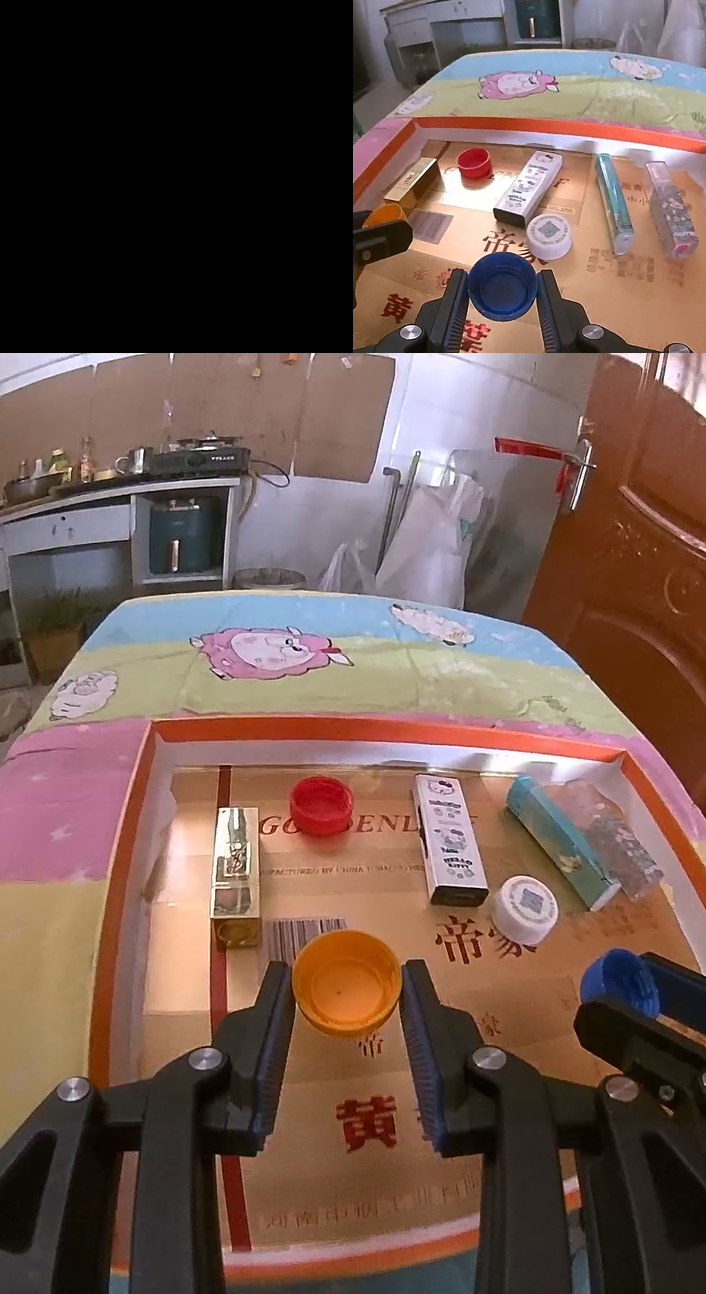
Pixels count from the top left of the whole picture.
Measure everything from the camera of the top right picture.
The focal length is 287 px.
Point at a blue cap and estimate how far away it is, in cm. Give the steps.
Location: (503, 292)
Edge pixels: (503, 252), (503, 322)
Size in the image = 322 − 252 = 70 px
True size ≈ 3.1 cm
Distance from the camera = focal length × true size / size in the image = 287 × 3.1 / 70 = 12.7 cm
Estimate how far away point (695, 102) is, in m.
0.31
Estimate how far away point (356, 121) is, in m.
1.46
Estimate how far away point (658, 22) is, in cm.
136.4
